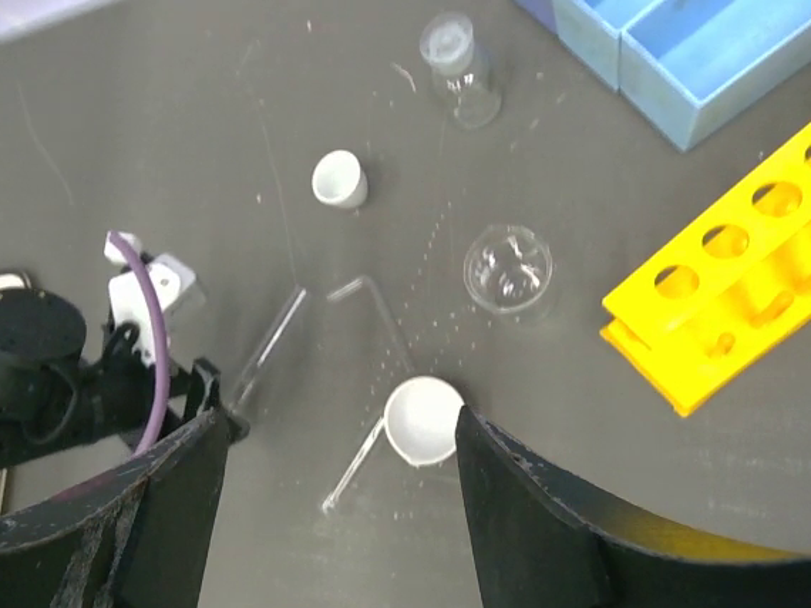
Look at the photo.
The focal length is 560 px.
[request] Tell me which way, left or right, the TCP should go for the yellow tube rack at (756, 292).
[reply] Right
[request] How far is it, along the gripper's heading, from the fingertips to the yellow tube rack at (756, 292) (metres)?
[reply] 0.165 metres
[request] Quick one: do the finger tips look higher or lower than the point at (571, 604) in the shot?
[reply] Higher
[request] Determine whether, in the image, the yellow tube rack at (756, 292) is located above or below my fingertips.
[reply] Above
